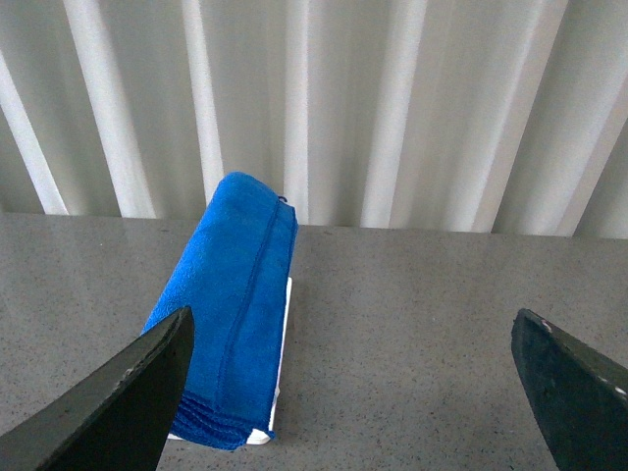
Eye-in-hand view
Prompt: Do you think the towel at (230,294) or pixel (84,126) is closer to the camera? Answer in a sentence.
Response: The nearer one is the towel at (230,294).

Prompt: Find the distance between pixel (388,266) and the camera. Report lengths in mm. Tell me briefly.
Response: Around 616mm.

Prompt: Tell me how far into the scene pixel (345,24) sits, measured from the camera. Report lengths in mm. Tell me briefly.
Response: 546mm from the camera.

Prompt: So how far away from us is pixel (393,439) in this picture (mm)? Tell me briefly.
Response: 372mm, roughly.

